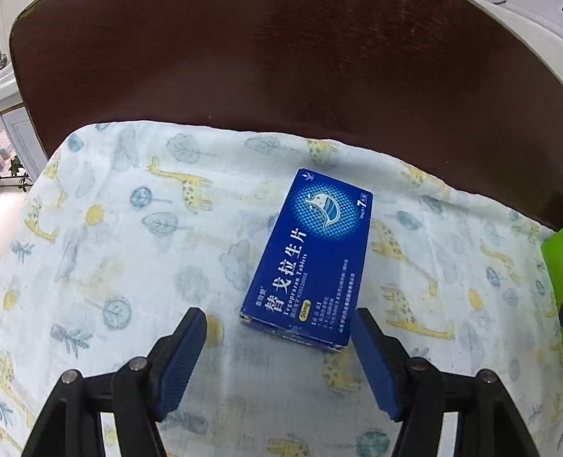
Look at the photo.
distance from camera to the giraffe-print cloth at (134, 245): 5.7 inches.
distant one of the surface at (186, 405), the dark brown table at (280, 64): The dark brown table at (280, 64).
the blue medicine box at (311, 257) distance from lens: 5.4 inches.
sensor-to-surface at (196, 237) distance: 6.1 inches.
true distance the giraffe-print cloth at (134, 245) to the dark brown table at (280, 64): 5.7 inches.
